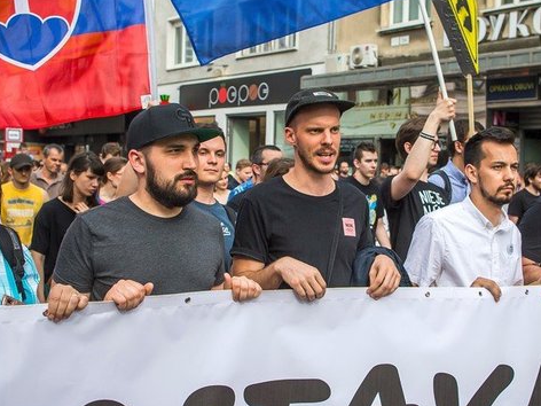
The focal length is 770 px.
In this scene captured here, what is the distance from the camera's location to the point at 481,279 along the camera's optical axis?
3032mm

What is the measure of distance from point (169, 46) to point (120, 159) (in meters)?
19.5

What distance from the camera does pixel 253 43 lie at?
4.74 m

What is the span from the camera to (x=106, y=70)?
13.7 ft

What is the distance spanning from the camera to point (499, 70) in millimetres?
13180

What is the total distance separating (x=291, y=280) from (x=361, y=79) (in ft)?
46.6

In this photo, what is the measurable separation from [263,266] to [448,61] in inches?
475

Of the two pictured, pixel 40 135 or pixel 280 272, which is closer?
pixel 280 272

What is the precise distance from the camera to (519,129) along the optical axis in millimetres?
14262

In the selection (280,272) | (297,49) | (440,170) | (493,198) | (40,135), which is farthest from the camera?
(40,135)

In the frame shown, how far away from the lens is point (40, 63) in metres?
4.09

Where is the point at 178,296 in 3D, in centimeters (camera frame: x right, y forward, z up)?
(-29, 252, -30)

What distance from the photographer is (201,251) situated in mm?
2882

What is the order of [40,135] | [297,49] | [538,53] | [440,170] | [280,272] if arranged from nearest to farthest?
[280,272], [440,170], [538,53], [297,49], [40,135]

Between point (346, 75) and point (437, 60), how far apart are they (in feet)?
42.4

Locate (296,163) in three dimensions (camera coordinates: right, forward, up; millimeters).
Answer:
(109, 3198, 164)

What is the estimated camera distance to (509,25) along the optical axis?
13707 mm

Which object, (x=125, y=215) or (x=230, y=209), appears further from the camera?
(x=230, y=209)

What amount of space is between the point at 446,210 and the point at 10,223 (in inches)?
204

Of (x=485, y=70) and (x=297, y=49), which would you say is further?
(x=297, y=49)

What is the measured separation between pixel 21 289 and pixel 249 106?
19.0 metres

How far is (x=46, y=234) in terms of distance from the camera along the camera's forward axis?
5550 millimetres

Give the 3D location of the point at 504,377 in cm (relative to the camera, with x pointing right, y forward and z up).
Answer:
(92, 298, -69)
